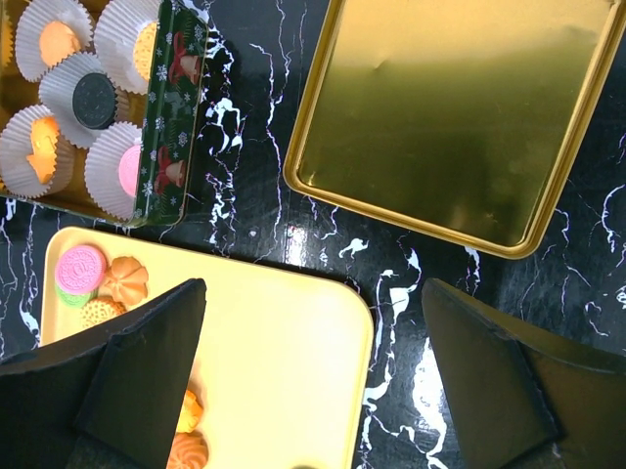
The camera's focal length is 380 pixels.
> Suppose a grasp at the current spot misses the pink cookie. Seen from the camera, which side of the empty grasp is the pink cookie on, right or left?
left
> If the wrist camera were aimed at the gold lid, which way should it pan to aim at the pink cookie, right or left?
left
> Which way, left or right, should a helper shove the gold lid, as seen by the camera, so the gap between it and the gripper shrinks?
left
